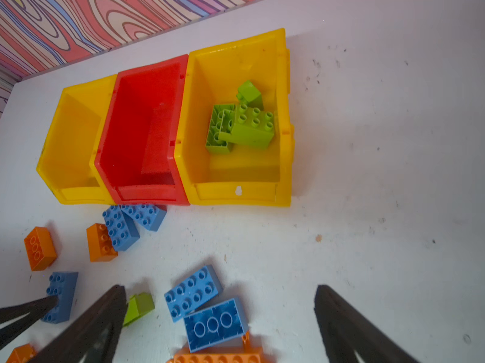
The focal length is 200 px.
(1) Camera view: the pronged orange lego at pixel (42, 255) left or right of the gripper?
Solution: left
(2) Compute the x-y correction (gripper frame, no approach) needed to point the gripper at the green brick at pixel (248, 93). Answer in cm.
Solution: 3.4 centimeters right / 6.4 centimeters up
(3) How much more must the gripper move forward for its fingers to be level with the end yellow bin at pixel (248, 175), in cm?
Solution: 18.8 centimeters
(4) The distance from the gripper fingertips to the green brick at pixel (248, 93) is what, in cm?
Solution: 23.9 centimeters
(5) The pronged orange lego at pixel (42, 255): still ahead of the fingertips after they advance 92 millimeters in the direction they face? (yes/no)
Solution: yes
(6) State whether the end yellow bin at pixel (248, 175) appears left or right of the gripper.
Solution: right
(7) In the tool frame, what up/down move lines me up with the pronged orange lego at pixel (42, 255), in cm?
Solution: 16.0 centimeters down
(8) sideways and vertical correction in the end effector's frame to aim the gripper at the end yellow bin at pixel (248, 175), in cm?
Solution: 3.5 centimeters right / 3.0 centimeters down
